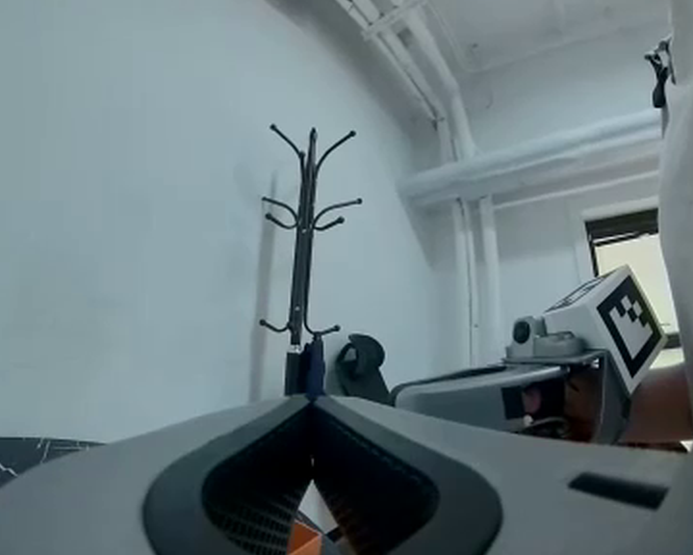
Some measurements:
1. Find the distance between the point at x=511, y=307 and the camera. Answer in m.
1.85 m.
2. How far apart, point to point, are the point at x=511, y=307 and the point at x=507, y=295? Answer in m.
0.08 m.
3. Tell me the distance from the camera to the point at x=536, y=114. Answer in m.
1.83 m.
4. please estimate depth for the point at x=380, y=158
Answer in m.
1.84 m.
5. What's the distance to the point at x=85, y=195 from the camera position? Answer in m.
0.56 m.
